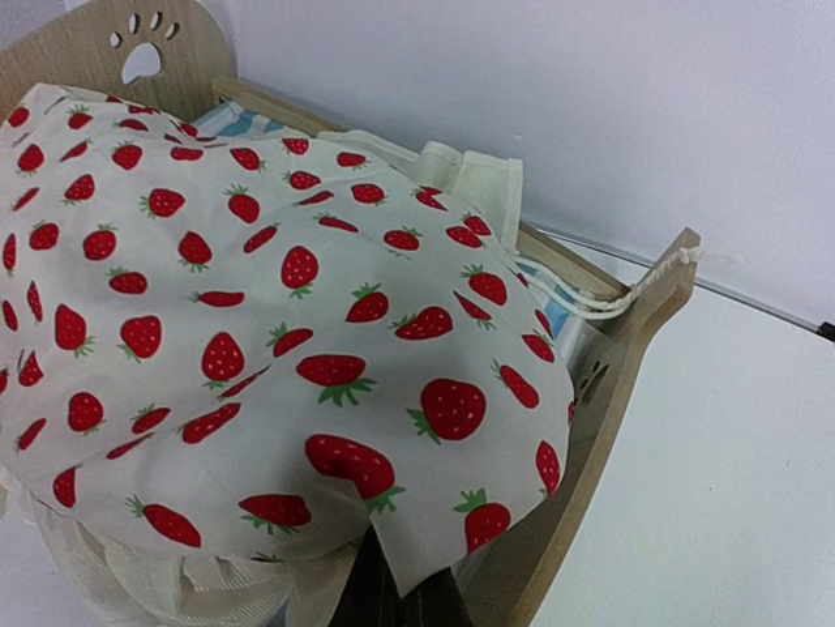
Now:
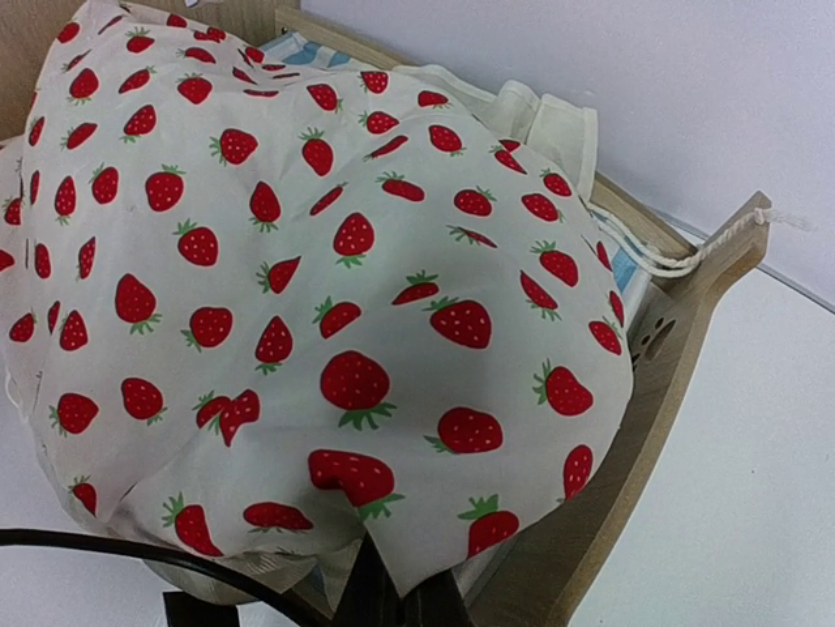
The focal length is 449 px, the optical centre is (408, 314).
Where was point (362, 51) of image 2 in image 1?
[292, 118]
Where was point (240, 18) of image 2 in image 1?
[177, 90]
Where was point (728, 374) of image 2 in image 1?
[676, 404]
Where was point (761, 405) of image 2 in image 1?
[713, 431]
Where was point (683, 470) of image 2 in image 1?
[633, 506]
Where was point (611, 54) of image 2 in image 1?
[537, 99]
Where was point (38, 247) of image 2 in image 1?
out of view
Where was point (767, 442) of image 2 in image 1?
[723, 466]
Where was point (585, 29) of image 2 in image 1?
[509, 77]
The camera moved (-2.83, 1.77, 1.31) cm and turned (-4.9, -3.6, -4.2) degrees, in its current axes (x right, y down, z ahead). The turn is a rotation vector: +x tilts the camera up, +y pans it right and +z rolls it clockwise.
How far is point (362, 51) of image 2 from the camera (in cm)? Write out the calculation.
Match in image 1: (292, 118)
Lens distortion: too large to triangulate
Depth ≈ 37.1 cm
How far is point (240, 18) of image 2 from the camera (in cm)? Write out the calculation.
Match in image 1: (177, 90)
Lens distortion: too large to triangulate
Depth ≈ 36.3 cm
